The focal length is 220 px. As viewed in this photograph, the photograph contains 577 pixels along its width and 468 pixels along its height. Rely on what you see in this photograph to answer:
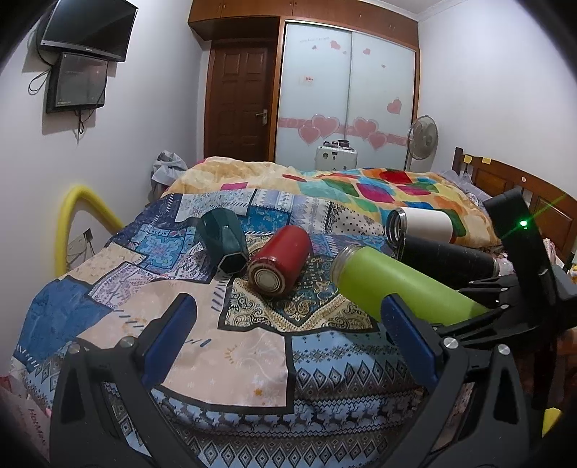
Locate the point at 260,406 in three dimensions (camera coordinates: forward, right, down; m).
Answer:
(0.134, -0.022, 0.138)

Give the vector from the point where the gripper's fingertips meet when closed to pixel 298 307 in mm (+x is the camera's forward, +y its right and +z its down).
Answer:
(125, 11, 56)

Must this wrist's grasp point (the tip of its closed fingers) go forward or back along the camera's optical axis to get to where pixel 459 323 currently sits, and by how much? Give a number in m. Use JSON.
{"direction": "back", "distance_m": 0.020}

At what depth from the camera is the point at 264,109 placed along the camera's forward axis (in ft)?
7.974

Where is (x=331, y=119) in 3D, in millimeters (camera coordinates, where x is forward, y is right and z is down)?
(1986, 426, -1126)

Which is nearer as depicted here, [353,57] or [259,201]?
[259,201]

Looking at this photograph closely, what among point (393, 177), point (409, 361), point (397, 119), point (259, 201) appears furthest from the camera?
point (397, 119)

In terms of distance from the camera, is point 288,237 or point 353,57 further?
point 353,57

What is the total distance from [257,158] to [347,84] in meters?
1.437

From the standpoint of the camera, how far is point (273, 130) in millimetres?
2012

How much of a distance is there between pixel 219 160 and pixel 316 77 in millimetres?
1608

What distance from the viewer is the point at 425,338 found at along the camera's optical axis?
0.067 m

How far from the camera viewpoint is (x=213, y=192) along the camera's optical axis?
692 mm

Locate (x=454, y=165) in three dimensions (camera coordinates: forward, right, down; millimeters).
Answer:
(1402, 1371, -556)

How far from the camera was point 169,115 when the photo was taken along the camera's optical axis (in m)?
1.677

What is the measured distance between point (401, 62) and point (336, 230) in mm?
2351

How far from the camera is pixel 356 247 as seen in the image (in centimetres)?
22.2

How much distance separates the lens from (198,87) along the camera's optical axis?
220.0 centimetres

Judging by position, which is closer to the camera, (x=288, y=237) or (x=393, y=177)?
(x=288, y=237)

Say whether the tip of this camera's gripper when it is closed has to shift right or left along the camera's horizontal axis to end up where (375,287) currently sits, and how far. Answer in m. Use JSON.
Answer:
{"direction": "right", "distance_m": 0.078}

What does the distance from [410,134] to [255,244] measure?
1.779 m

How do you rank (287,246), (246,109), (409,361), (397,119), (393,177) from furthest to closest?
1. (246,109)
2. (397,119)
3. (393,177)
4. (287,246)
5. (409,361)

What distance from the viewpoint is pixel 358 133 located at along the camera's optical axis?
203.9cm

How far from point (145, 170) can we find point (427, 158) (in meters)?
2.560

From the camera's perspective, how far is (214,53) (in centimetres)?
203.8

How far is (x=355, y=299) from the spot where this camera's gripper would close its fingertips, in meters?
0.103

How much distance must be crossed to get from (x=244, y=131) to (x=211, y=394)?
2.829 meters
